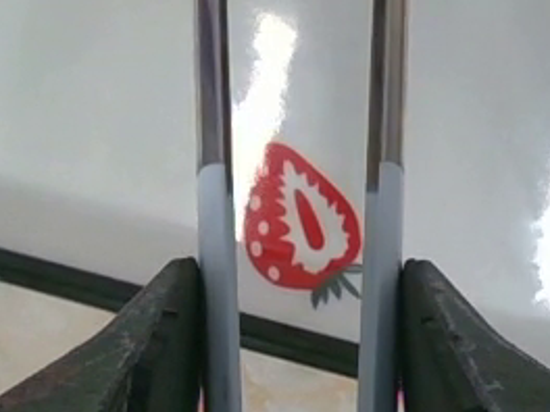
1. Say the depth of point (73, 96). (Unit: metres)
0.239 meters.
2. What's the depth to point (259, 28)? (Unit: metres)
0.228 meters.
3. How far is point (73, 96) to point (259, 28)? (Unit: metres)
0.053 meters.
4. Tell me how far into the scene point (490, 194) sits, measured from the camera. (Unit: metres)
0.229 meters.
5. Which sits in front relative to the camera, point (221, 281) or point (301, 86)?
Point (221, 281).
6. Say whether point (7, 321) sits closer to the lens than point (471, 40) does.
No.
